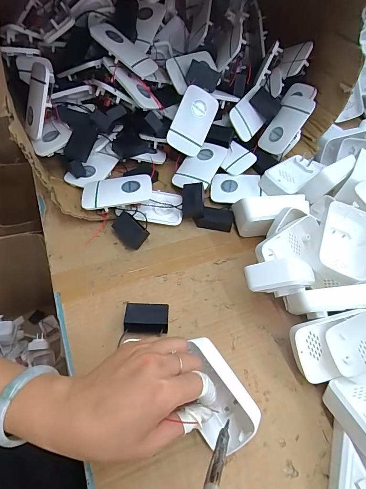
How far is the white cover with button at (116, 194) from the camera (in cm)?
43.7
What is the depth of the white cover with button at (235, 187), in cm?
48.9
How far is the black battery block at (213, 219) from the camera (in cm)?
45.7
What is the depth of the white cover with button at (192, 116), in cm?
48.5
